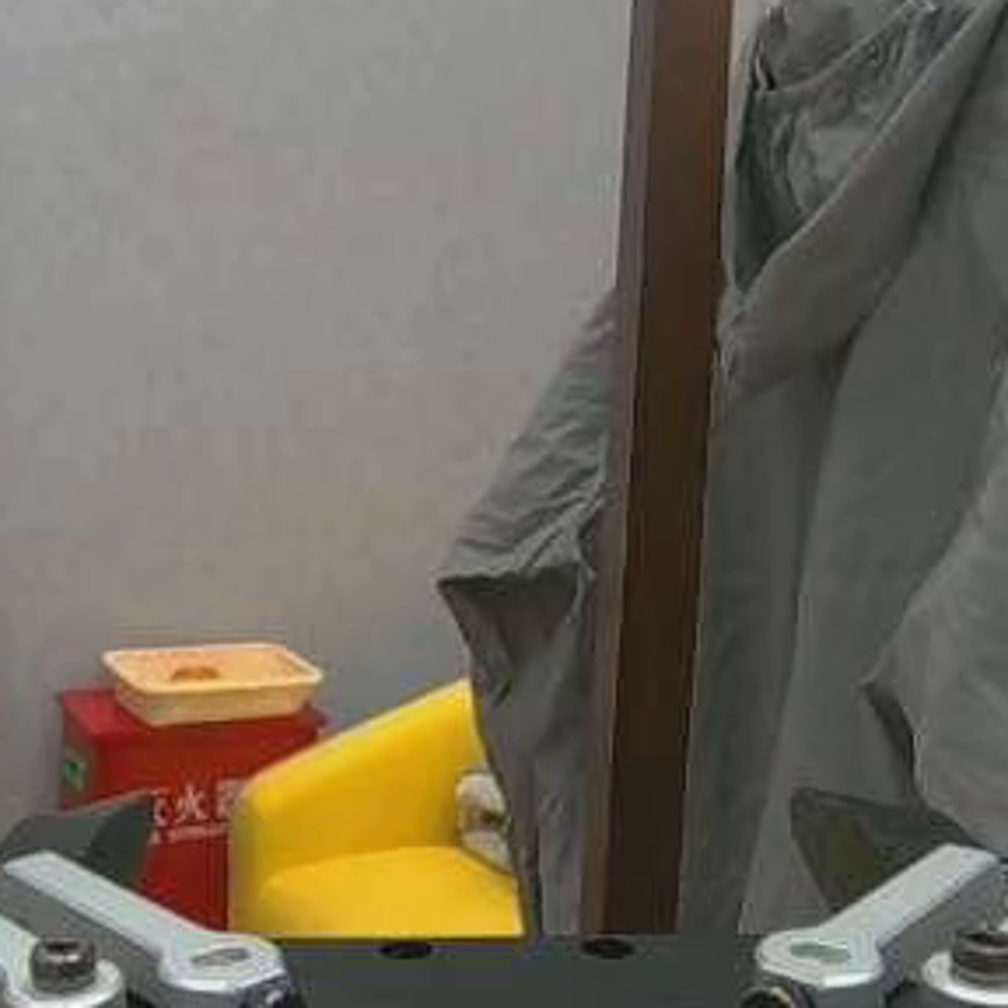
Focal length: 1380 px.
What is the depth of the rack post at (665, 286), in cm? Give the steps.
Real span ≈ 4.5 cm
Opposite edges: (618, 284), (716, 289)
Span in pixels = √((716 − 618)² + (289 − 284)²) = 98 px
Depth = focal length × real span ÷ span in pixels = 1380 × 4.5 ÷ 98 = 63.4 cm
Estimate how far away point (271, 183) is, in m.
2.137
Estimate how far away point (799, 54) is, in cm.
57.5
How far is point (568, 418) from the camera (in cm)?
80.8
